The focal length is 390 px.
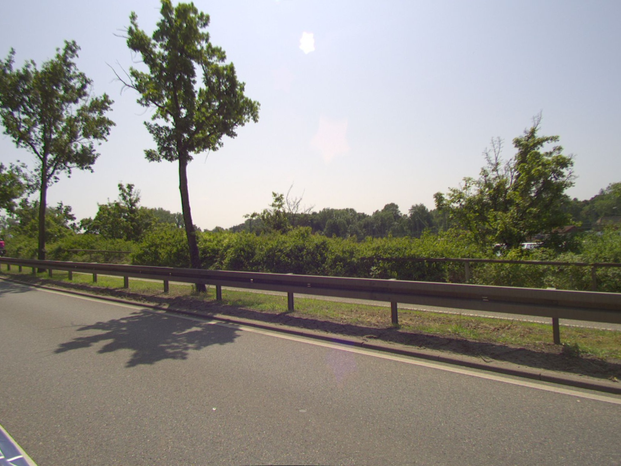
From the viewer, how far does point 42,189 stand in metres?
16.7

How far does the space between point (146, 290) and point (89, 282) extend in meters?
3.42

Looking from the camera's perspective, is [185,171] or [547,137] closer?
[185,171]

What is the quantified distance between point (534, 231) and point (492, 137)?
3.15m

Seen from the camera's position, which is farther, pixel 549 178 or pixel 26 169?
pixel 26 169

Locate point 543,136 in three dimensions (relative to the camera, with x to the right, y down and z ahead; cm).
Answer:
(630, -255, 1084)

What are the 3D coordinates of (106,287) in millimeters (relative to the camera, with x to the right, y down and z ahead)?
(-6220, 1603, 11499)

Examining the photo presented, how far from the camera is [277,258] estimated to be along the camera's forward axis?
12.8 m

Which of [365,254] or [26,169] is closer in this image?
[365,254]

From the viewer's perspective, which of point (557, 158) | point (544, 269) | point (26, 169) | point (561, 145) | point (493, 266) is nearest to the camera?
point (544, 269)

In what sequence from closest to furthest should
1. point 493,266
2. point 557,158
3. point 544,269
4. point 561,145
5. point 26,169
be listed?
1. point 544,269
2. point 493,266
3. point 557,158
4. point 561,145
5. point 26,169

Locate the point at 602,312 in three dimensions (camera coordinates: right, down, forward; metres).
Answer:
(2.92, 0.77, 4.06)

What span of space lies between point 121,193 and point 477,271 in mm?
22593

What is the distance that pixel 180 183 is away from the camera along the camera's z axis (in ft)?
30.7

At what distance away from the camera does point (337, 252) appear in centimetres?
1110

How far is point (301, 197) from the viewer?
68.1ft

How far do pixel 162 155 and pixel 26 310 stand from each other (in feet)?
14.7

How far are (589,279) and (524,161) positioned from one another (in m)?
4.56

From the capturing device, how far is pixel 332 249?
11.4 metres

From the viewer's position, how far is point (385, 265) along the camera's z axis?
9983mm

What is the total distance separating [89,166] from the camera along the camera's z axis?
18.9m

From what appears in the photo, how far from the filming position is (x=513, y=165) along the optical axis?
38.1 feet

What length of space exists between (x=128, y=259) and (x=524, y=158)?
1707 centimetres
